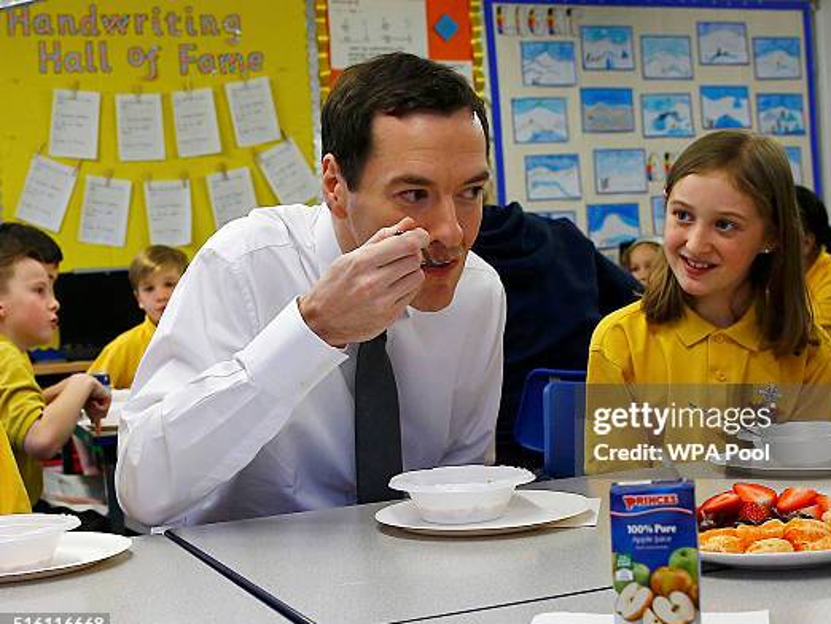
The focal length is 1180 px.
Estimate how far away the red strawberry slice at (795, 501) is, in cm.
131.1
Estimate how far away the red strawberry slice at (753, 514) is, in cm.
129.1
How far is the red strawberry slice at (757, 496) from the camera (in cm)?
132.2
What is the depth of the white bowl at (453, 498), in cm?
145.4
